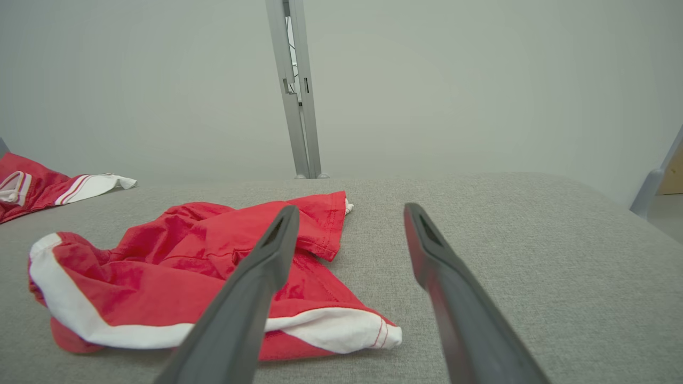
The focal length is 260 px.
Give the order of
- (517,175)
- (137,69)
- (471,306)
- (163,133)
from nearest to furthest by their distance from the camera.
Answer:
1. (471,306)
2. (517,175)
3. (137,69)
4. (163,133)

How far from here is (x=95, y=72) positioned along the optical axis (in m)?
0.670

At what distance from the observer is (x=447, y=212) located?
33.6 centimetres

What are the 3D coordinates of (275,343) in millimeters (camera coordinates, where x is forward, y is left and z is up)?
(180, 46, -106)

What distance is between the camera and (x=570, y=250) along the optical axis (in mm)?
267

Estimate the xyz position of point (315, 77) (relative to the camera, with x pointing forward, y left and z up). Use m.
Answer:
(0.645, 0.064, 0.278)

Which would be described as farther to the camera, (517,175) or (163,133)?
(163,133)

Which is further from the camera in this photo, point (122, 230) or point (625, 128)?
point (625, 128)

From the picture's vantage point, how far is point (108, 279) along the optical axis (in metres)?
0.216

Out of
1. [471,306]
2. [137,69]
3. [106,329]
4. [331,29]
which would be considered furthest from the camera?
[137,69]

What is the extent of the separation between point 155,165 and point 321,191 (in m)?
0.669

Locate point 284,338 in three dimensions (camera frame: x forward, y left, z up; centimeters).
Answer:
(18.1, 4.0, -10.3)

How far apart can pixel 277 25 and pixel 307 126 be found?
0.240 m

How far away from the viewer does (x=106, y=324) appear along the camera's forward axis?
17.7 cm

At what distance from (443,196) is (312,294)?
242 millimetres

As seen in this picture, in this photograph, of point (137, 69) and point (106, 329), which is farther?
point (137, 69)

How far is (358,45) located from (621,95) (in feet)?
2.108

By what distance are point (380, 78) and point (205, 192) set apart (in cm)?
46.6

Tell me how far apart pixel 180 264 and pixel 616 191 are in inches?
41.19

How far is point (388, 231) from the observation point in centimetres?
30.6

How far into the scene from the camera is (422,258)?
8.3 cm

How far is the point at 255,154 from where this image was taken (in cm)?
75.4

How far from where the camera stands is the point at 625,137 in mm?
650
